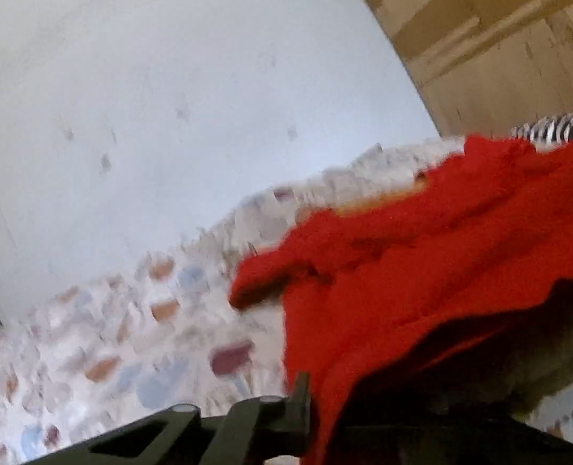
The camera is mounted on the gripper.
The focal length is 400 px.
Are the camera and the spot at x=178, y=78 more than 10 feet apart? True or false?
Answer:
false
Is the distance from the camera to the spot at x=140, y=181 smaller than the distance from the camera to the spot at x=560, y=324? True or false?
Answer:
false
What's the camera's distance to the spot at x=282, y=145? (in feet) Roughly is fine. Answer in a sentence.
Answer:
From the viewpoint of this photo, the spot at x=282, y=145 is 5 feet away.
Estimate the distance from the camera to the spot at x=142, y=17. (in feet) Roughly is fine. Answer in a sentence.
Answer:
The estimated depth of the spot at x=142, y=17 from the camera is 5 feet.
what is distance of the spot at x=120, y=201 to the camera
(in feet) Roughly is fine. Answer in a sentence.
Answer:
The range from the camera to the spot at x=120, y=201 is 5 feet.
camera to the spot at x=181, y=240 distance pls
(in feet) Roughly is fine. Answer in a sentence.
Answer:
The spot at x=181, y=240 lies at roughly 5 feet from the camera.
